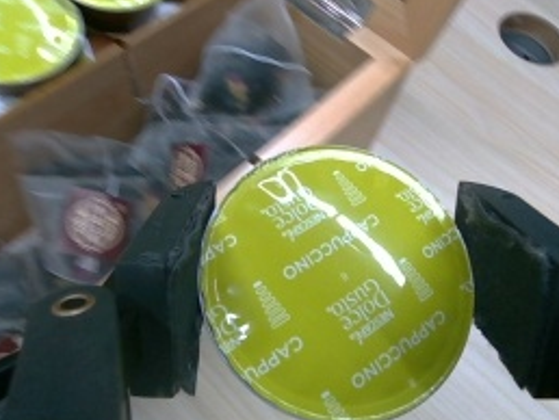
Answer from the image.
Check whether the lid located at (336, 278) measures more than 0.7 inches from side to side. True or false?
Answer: true
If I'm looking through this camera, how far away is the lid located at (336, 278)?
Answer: approximately 3.0 inches
